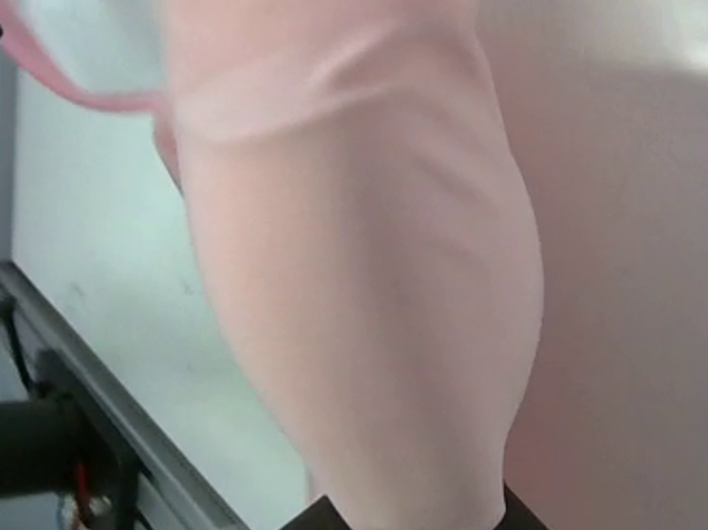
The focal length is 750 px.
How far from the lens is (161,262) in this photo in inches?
16.47

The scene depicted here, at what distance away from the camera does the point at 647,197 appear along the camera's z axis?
165 mm

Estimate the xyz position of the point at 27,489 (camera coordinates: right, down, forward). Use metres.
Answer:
(-0.200, 0.139, 0.481)

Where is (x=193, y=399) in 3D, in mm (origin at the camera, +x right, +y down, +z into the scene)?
(-79, 67, 382)

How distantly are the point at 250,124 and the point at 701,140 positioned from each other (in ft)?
0.377

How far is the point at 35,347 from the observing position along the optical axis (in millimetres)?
627

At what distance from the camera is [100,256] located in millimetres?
509

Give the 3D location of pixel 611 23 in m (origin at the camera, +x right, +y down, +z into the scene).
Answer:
(0.061, -0.057, 0.176)

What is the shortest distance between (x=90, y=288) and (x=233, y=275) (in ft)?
1.555

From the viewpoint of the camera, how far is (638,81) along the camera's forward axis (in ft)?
0.552

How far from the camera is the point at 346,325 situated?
0.076 meters

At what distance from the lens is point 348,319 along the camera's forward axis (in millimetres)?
76

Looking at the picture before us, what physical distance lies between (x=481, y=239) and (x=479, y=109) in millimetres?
14

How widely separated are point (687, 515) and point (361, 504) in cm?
10.5

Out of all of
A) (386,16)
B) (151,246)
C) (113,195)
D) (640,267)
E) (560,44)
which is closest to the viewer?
(386,16)

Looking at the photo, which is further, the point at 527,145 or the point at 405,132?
the point at 527,145

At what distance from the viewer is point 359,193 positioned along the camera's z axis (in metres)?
0.075

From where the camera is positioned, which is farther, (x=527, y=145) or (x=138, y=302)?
(x=138, y=302)

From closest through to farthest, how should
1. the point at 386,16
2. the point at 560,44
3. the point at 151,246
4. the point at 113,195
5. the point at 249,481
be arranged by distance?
the point at 386,16
the point at 560,44
the point at 249,481
the point at 151,246
the point at 113,195

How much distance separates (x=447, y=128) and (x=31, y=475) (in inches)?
18.57

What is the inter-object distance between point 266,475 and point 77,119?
0.334 metres

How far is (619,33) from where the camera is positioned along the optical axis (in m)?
0.174
